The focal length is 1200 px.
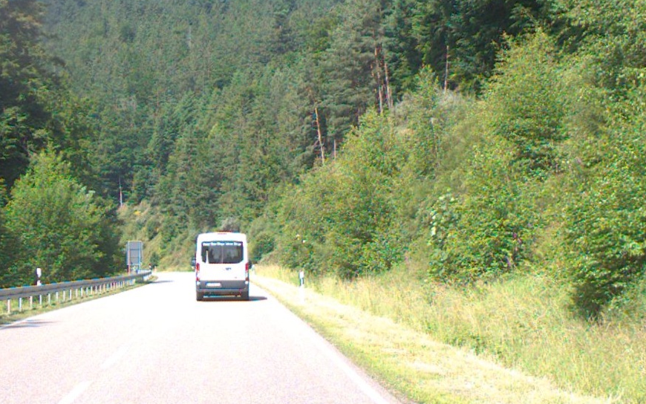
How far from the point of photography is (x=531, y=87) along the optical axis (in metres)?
33.1

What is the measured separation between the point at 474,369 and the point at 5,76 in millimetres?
63927

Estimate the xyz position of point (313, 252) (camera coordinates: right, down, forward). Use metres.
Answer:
(-0.52, 2.59, 65.15)

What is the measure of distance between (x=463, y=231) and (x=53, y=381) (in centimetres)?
1549

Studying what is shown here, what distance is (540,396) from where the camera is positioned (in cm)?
1315

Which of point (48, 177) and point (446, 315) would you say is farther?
point (48, 177)

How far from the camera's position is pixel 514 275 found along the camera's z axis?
88.4 feet

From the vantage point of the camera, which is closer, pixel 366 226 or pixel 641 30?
pixel 641 30

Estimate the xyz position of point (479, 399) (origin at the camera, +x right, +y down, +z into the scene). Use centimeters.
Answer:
(176, 213, 1363)

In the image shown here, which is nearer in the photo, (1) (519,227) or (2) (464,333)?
(2) (464,333)

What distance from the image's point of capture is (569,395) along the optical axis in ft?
42.6

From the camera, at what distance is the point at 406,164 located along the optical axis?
55.1 metres

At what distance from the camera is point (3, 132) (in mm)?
76341

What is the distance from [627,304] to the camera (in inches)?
715

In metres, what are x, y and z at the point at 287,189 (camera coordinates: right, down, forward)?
(-2.25, -0.71, 75.40)

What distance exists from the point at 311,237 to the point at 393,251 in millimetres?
18147

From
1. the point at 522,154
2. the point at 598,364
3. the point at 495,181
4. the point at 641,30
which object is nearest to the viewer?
the point at 598,364

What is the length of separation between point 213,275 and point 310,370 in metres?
27.0

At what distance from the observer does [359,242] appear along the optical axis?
163 feet

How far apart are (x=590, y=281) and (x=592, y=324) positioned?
2.17 ft

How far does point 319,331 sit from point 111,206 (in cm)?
5114

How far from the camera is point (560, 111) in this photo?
32981mm

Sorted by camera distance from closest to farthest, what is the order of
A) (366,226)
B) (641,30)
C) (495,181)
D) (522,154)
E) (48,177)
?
(641,30) < (495,181) < (522,154) < (366,226) < (48,177)
